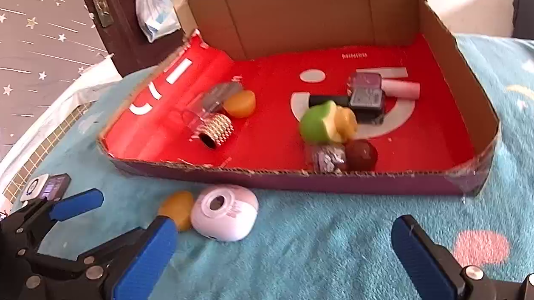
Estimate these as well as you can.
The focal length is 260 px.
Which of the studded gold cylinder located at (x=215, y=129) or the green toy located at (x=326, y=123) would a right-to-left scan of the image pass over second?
the studded gold cylinder

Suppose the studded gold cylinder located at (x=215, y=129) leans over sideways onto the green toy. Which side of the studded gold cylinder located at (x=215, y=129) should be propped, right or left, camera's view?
right

